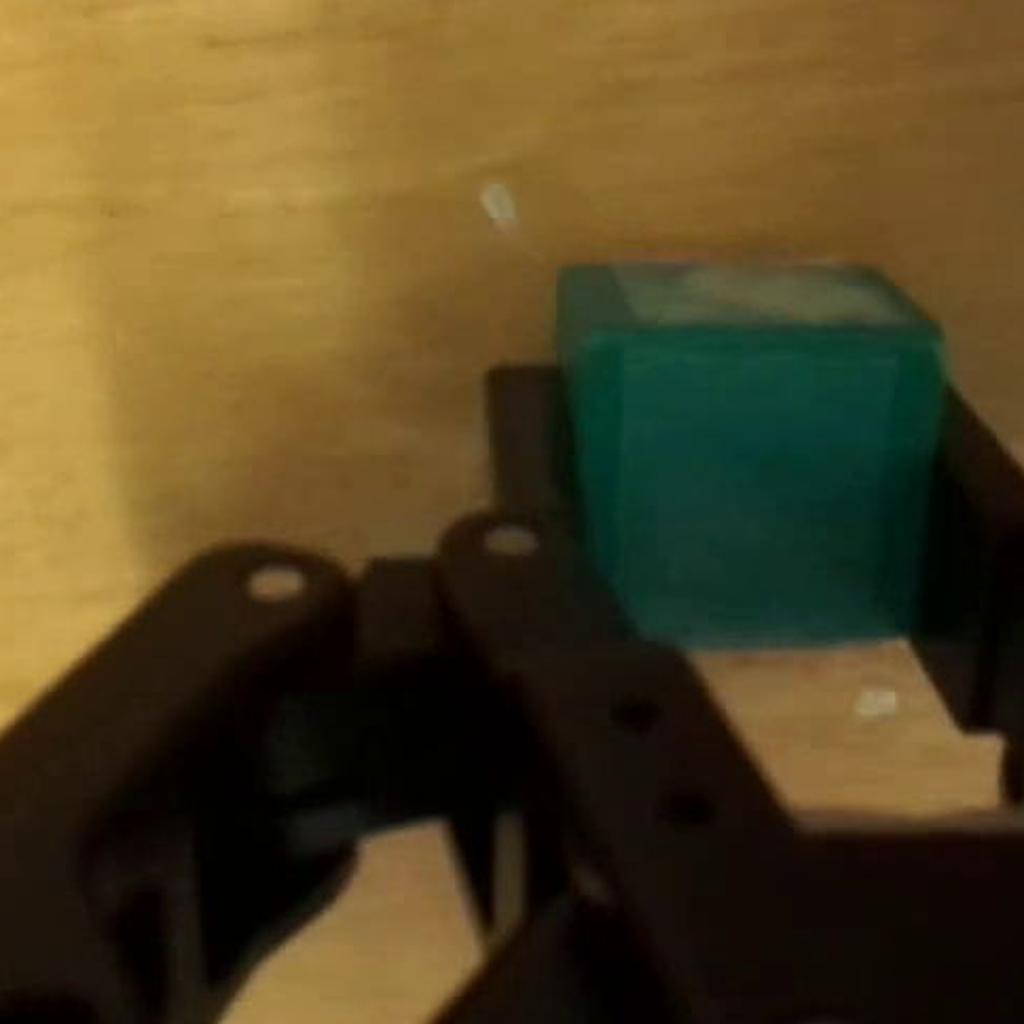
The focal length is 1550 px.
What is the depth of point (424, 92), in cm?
16.4
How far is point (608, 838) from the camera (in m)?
0.085
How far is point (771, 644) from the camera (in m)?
0.149
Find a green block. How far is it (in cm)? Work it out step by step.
Pixel: (760, 485)
Opposite edges: (572, 456), (938, 456)
Apparent span = 938 − 572 = 366 px
True span ≈ 3.4 cm
Distance from the camera = focal length × true span / apparent span = 1550 × 3.4 / 366 = 14.4 cm
